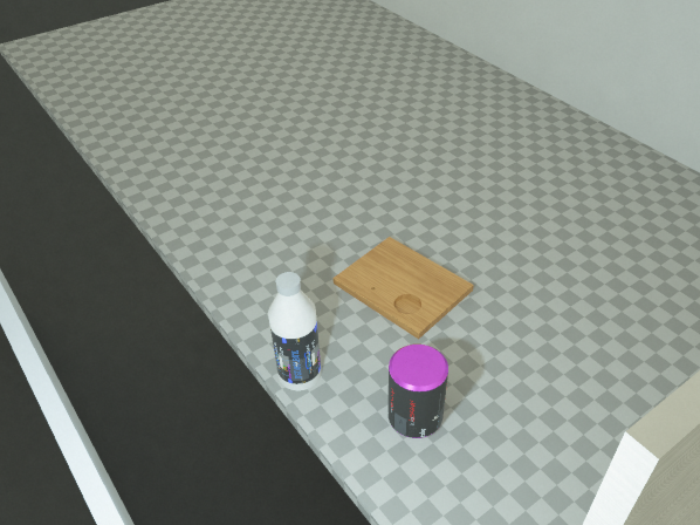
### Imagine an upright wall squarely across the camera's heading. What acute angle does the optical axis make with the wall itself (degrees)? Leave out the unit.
47

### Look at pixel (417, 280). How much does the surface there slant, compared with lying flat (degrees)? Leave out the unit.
0

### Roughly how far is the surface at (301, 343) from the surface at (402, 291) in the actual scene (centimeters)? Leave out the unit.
24.1

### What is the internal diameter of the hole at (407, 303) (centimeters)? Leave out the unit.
4.3

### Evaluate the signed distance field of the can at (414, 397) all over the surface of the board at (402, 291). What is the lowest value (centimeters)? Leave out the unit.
10.0

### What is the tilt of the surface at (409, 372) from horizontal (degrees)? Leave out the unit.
0

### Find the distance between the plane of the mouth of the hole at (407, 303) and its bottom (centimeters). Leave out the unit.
1.0

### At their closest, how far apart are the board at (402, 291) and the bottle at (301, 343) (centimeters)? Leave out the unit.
13.1

